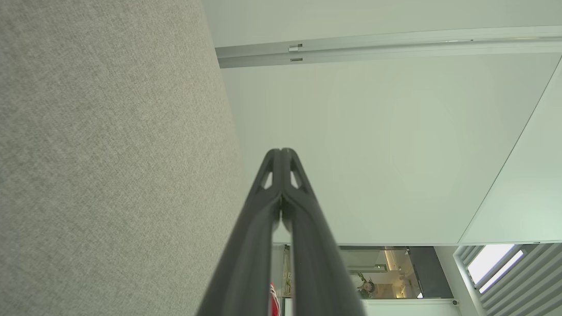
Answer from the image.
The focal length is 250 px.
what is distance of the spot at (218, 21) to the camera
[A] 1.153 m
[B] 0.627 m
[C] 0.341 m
B
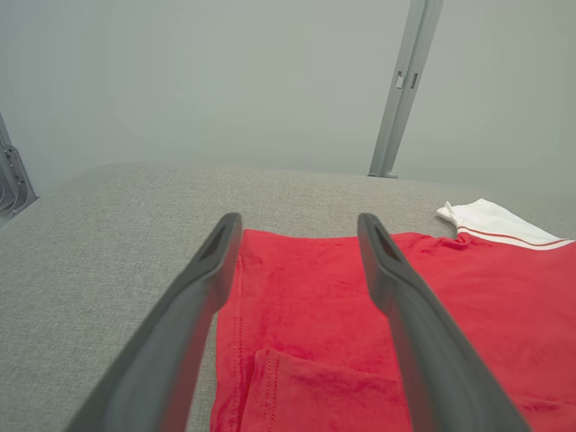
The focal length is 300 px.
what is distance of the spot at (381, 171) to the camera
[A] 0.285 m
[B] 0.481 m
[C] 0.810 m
C
